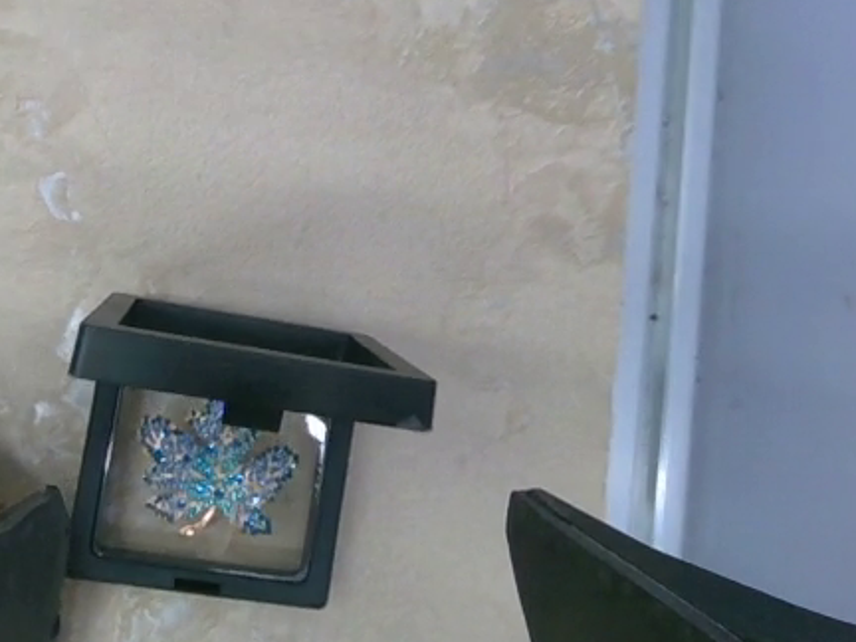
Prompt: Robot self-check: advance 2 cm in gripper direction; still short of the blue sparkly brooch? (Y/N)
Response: Y

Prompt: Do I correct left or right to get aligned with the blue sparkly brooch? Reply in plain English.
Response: Hmm, left.

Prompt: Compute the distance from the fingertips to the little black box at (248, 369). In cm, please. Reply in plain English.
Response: That's about 2.7 cm.

